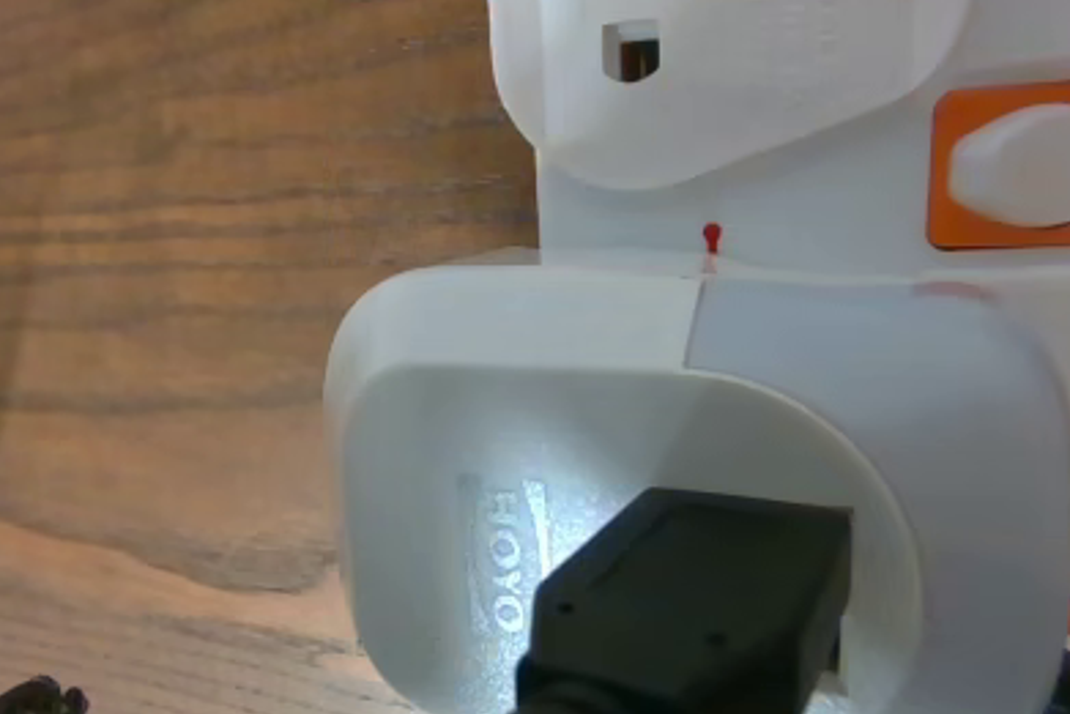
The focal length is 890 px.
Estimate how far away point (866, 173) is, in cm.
8.9
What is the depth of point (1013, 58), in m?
0.083
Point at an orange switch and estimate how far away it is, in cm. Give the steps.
Position in the image: (1046, 160)
Edges: (1045, 85), (1053, 243)
Size in the image = √((1053 − 1045)² + (243 − 85)²) = 158 px
Actual size ≈ 1.5 cm
Depth = focal length × actual size / size in the image = 890 × 1.5 / 158 = 8.4 cm
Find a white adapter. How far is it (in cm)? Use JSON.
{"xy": [444, 436], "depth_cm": 8.2}
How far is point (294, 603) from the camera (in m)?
0.175
